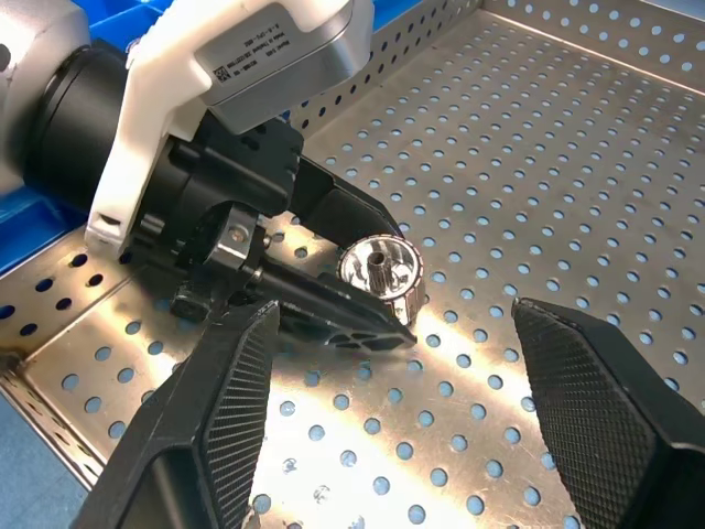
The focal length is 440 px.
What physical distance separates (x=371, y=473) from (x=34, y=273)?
0.147 meters

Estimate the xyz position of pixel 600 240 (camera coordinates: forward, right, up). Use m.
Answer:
(0.236, 0.140, 0.013)

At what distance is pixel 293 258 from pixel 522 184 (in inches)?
5.72

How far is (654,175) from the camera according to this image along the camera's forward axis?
0.883ft

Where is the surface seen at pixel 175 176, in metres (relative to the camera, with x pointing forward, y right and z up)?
(0.129, -0.051, 0.026)

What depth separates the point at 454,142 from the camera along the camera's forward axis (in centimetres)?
27.7

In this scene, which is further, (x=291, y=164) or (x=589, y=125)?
(x=589, y=125)

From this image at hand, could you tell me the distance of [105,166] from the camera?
119 mm

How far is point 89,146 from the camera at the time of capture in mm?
126

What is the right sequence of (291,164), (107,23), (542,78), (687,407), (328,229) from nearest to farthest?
1. (687,407)
2. (291,164)
3. (328,229)
4. (107,23)
5. (542,78)

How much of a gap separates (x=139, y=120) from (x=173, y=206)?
0.028 meters

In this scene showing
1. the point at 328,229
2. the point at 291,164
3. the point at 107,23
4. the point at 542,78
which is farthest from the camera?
the point at 542,78

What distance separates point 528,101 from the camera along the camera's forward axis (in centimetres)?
30.7

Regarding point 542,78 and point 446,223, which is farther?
point 542,78

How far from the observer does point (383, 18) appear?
11.67 inches

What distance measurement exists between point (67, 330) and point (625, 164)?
32.4cm

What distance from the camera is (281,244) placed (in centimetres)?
21.6

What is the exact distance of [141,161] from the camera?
0.119 meters

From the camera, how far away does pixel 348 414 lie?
0.567ft

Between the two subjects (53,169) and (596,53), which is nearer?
(53,169)

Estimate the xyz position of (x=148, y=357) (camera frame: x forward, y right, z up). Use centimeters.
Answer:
(18.1, -8.2, -3.9)

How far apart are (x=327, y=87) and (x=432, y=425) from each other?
131mm

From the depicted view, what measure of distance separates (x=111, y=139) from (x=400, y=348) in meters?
0.132
